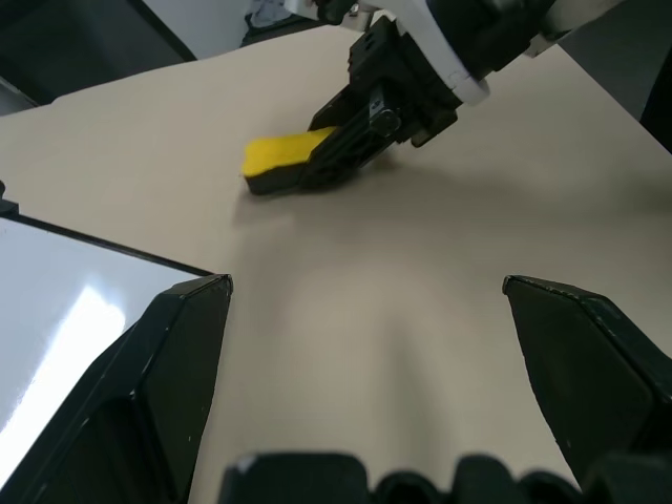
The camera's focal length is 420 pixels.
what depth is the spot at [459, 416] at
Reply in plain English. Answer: The camera sees the spot at [459, 416] at a depth of 6.2 in.
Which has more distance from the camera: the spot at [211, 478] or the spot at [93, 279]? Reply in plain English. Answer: Given the spot at [93, 279] and the spot at [211, 478], the farther one from the lens is the spot at [93, 279].
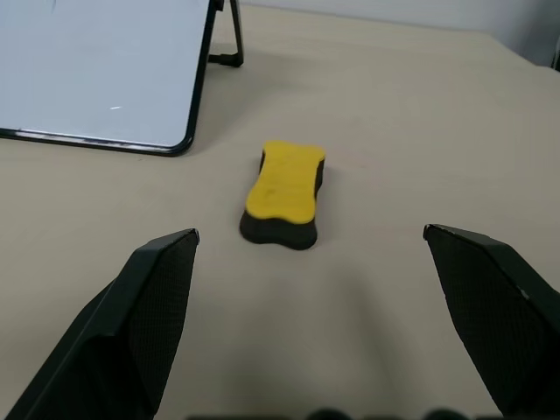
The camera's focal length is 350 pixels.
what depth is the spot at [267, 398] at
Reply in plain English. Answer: The camera sees the spot at [267, 398] at a depth of 4.4 in.
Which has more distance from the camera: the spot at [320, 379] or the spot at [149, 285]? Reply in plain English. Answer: Given the spot at [149, 285] and the spot at [320, 379], the farther one from the lens is the spot at [320, 379].
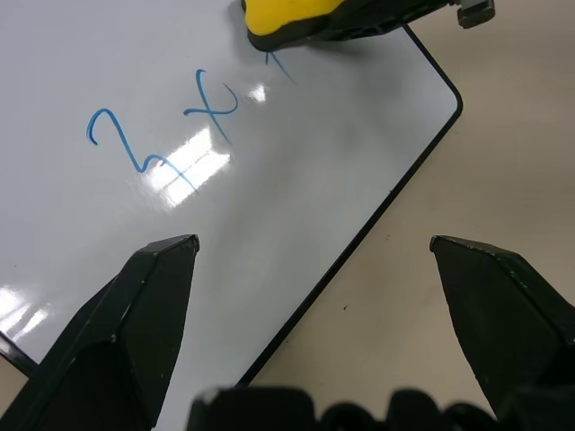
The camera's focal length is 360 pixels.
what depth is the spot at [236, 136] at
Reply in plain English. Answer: The camera sees the spot at [236, 136] at a depth of 7.1 in.
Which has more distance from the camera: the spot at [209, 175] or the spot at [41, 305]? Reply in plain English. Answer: Given the spot at [41, 305] and the spot at [209, 175], the farther one from the lens is the spot at [209, 175].
